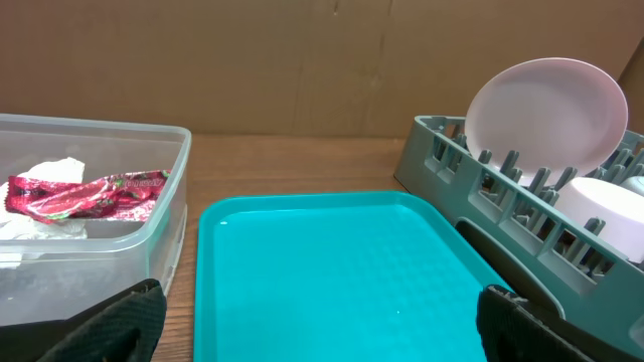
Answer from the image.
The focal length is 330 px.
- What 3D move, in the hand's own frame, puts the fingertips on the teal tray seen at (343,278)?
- 0.022 m to the right, then 0.162 m down, then 0.186 m forward
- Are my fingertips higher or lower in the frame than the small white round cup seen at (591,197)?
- lower
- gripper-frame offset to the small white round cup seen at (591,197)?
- 0.297 m to the right, then 0.100 m down, then 0.244 m forward
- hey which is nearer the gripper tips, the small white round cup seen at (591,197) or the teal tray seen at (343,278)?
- the teal tray
